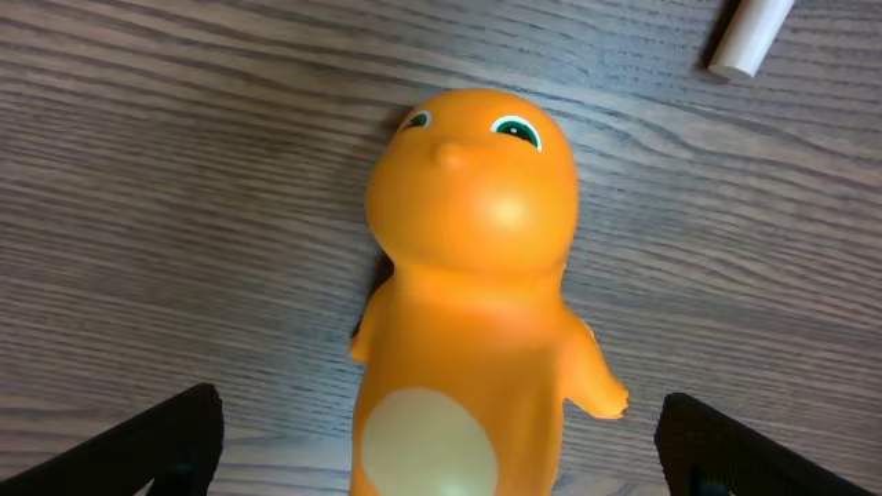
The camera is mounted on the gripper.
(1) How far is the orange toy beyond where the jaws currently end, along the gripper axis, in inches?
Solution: 1.0 in
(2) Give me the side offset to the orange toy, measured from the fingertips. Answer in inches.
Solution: Right: 0.4 in
